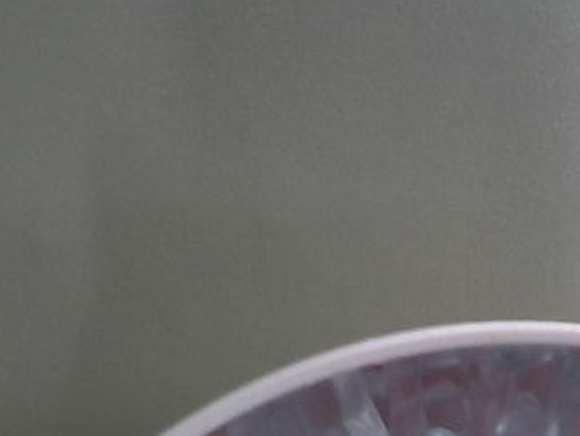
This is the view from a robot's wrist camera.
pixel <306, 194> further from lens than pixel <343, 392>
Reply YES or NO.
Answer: YES
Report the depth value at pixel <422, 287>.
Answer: About 0.228 m
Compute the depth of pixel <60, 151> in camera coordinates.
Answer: About 0.231 m
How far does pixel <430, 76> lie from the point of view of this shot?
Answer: About 0.225 m
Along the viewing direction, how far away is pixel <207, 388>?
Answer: About 0.232 m
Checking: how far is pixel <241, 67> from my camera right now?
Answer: About 0.227 m
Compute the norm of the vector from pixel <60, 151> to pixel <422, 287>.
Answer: About 0.105 m
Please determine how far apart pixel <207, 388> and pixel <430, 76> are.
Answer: About 0.106 m
